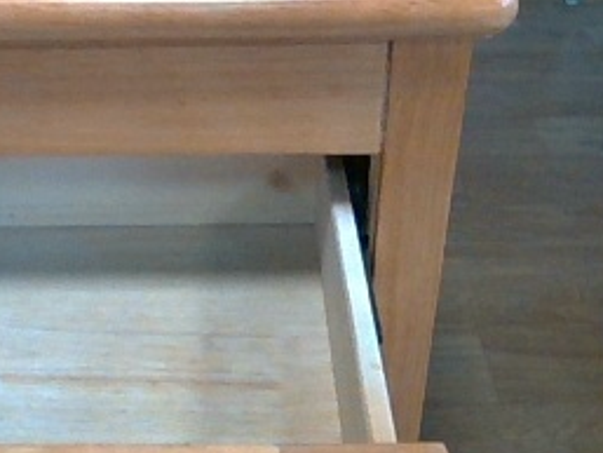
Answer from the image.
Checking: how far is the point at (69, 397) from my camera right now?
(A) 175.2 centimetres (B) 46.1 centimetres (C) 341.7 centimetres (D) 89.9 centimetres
B
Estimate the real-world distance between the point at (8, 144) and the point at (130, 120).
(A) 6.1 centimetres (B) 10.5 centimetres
A
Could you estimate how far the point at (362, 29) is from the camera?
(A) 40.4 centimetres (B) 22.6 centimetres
A
